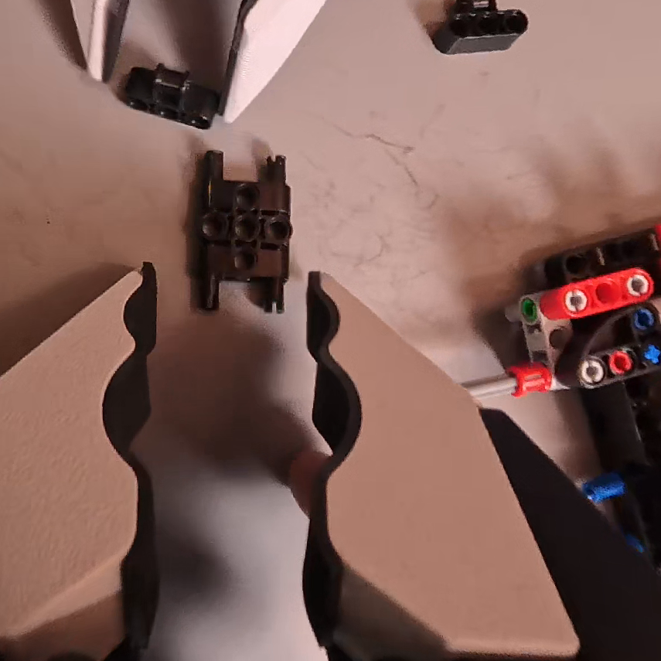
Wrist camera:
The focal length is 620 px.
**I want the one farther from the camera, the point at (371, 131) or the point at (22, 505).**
point at (371, 131)

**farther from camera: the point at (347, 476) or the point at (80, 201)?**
point at (80, 201)

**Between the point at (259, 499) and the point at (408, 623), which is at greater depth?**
point at (259, 499)

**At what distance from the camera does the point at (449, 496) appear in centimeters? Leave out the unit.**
8.2

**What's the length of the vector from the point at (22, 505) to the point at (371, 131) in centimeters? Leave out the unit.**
13.3

